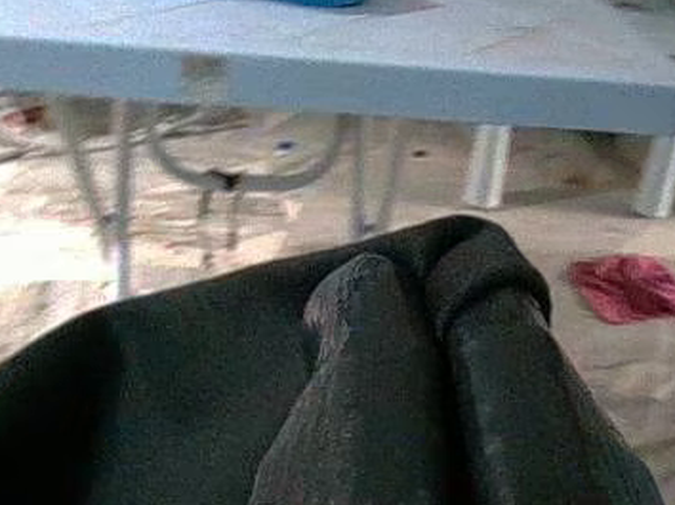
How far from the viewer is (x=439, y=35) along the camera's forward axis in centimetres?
62.4

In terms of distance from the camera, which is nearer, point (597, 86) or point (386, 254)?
point (386, 254)

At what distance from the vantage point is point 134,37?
22.21 inches

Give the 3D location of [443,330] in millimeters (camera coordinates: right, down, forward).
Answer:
(11, 8, 80)

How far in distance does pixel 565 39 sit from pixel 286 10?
236 mm

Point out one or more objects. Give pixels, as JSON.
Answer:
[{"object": "black garment", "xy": [384, 452]}]

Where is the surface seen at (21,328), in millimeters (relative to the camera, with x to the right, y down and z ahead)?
(-542, 132, 1342)

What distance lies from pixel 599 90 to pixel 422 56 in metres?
0.136

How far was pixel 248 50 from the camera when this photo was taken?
55.7cm

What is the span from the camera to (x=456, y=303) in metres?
0.081

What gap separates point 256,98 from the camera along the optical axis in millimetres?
568

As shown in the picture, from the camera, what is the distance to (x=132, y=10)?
612 mm

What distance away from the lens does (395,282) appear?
8.8cm

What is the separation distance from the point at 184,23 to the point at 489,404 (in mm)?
577

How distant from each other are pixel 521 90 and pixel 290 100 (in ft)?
0.562

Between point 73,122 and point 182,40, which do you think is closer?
point 182,40

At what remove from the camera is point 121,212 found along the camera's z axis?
3.373 feet
